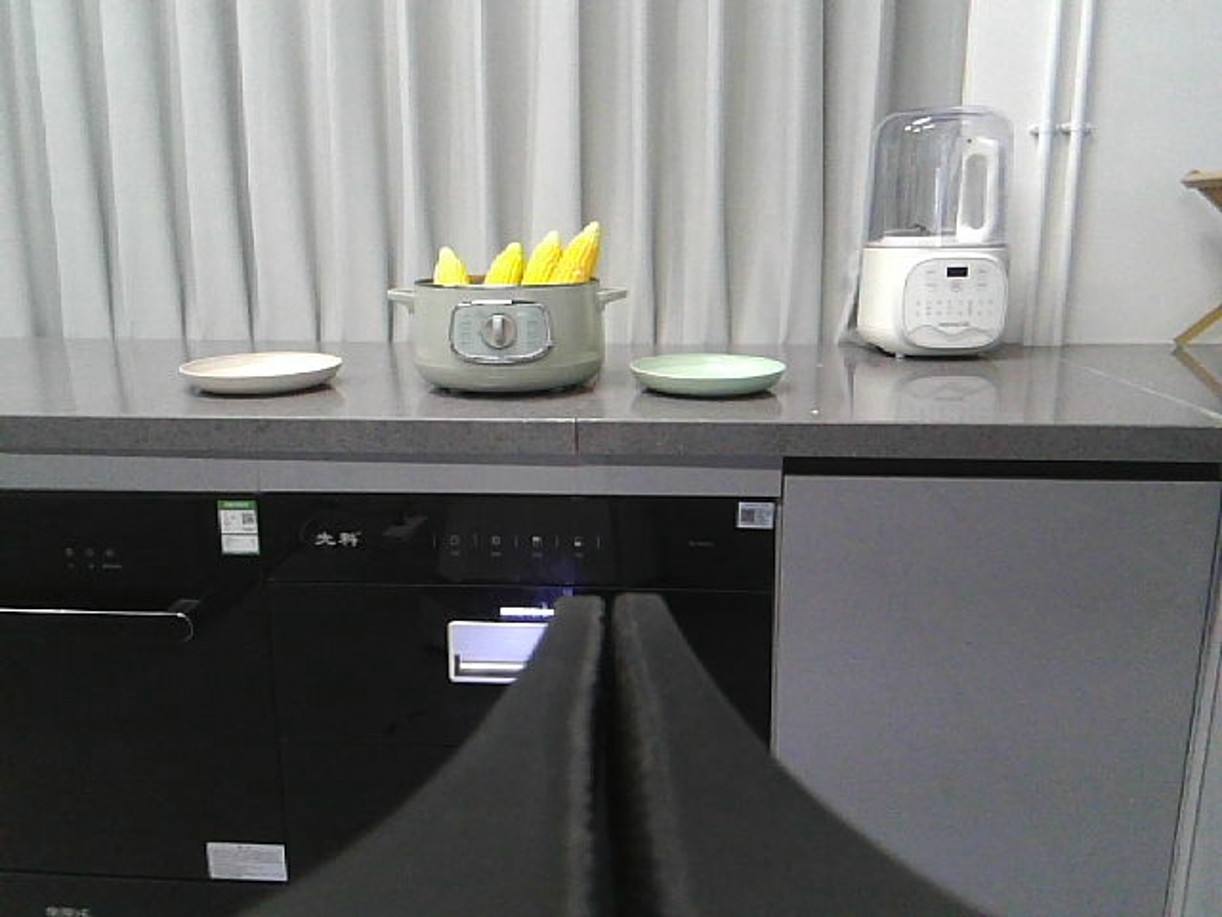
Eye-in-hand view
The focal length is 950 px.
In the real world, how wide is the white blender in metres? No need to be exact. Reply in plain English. The white blender: about 0.2 metres.
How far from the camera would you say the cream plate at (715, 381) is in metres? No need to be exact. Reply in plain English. It's about 1.1 metres away.
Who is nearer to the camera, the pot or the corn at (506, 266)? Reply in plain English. The pot is in front.
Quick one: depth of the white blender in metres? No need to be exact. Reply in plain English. It's 1.4 metres away.
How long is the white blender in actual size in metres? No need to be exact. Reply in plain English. It measures roughly 0.4 metres.
